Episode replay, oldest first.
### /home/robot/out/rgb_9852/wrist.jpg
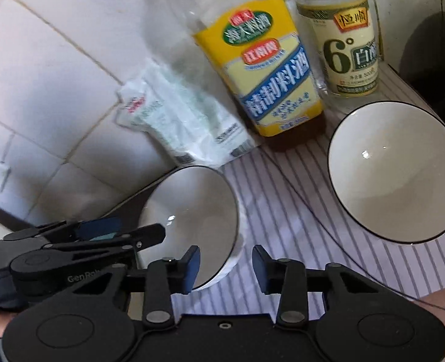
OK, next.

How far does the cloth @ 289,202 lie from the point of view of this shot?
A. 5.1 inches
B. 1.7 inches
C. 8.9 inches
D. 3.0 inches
C
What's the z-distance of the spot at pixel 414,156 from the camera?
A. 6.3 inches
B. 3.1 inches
A
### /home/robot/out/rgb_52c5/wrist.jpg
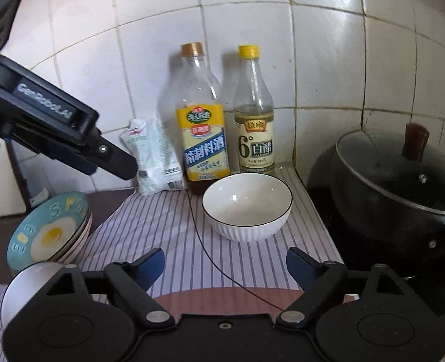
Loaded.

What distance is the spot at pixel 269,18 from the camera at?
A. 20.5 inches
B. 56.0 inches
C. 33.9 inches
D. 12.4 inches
D
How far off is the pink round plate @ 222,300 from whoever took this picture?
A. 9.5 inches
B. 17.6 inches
A
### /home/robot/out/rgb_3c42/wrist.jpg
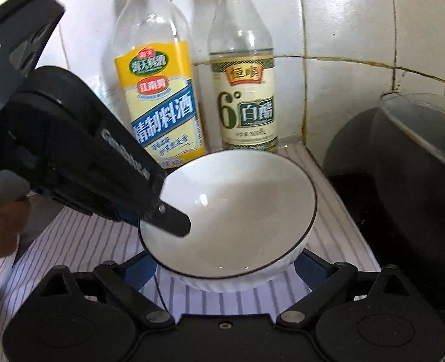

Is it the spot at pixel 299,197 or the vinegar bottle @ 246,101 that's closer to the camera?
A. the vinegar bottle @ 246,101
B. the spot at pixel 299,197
B
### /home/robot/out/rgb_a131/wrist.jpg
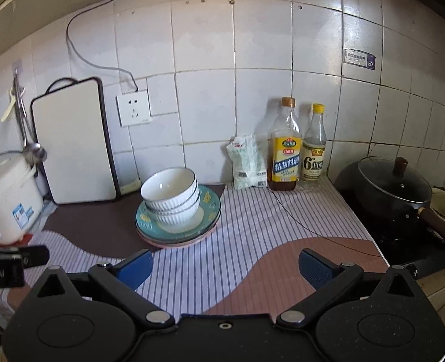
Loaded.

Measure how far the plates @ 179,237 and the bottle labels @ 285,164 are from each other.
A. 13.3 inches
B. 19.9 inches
A
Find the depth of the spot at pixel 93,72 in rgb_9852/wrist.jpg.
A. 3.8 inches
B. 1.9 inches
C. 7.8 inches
C
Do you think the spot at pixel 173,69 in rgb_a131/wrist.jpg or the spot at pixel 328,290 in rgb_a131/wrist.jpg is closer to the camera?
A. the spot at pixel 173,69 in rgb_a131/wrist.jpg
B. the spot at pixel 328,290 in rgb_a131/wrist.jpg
B
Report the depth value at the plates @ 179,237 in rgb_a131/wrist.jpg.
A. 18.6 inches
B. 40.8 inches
A
